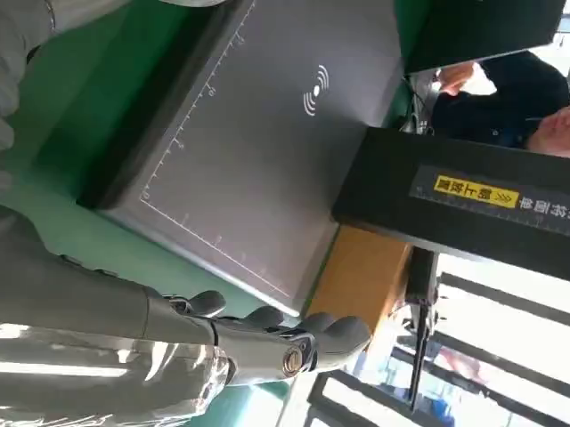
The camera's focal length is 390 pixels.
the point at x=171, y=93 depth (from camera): 0.270 m.
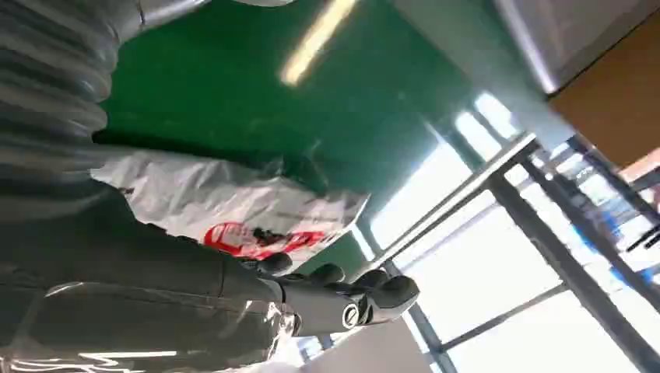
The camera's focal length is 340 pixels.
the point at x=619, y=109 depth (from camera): 0.376 m.
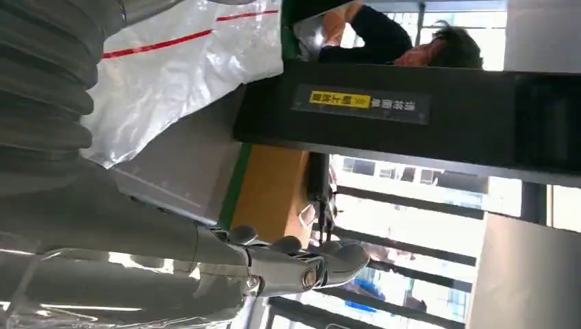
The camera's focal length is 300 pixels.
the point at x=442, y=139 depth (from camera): 0.389 m.
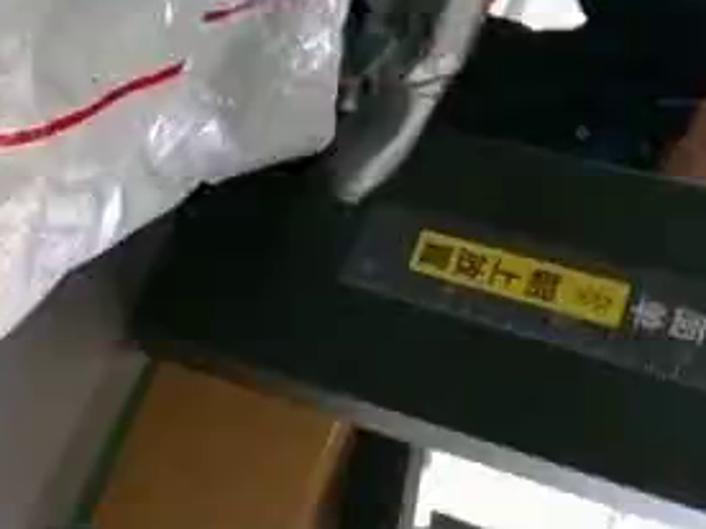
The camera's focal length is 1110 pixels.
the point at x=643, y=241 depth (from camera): 0.523 m.
